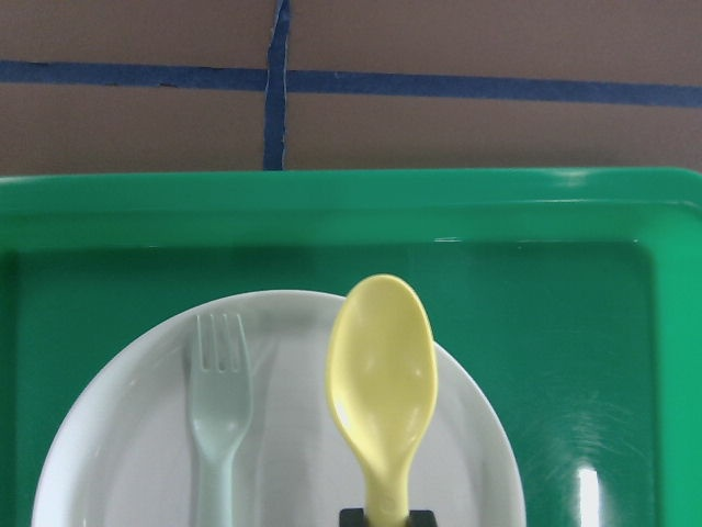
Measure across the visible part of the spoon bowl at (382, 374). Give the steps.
Physical size ≈ 3.4 cm
Edge pixels: (327, 400), (436, 400)
Size in pixels = 436 - 327 = 109 px
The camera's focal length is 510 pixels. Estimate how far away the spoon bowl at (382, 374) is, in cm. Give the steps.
Distance from the camera = focal length * physical size / size in pixels = 510 * 3.4 / 109 = 15.9 cm
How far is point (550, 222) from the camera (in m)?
0.212
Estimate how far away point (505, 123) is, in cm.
22.8
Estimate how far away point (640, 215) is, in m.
0.206
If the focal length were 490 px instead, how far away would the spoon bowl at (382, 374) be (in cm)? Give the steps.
Distance from the camera = focal length * physical size / size in pixels = 490 * 3.4 / 109 = 15.3 cm
